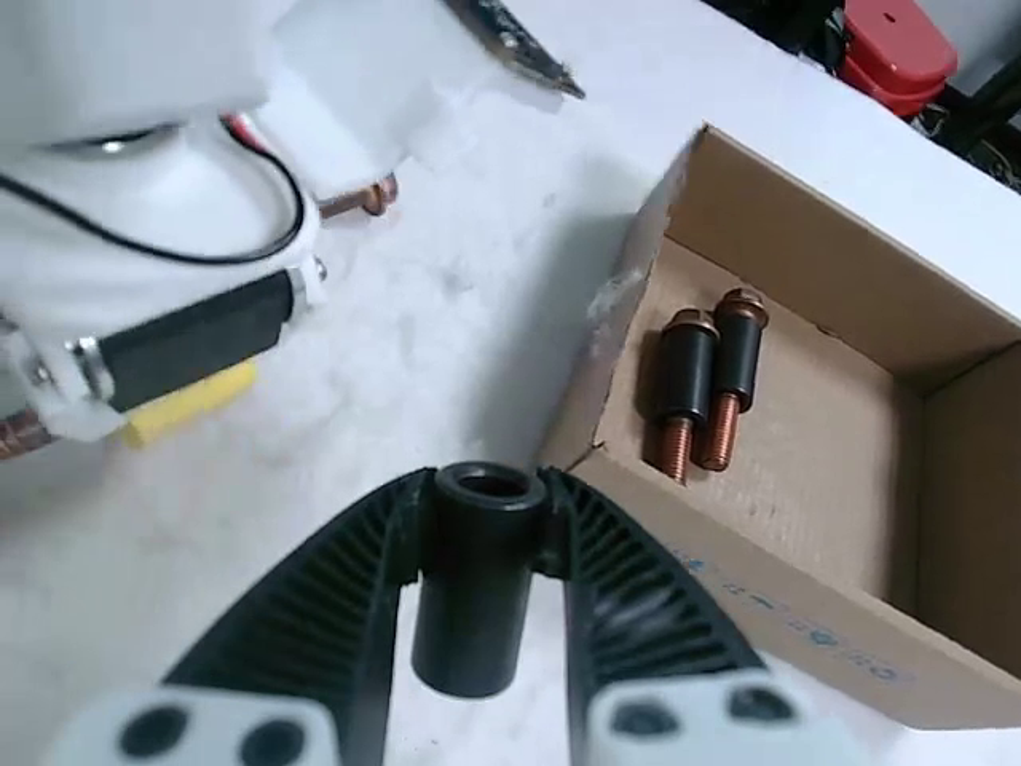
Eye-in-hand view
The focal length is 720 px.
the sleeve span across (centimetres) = 2
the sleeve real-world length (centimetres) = 4
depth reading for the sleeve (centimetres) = 12
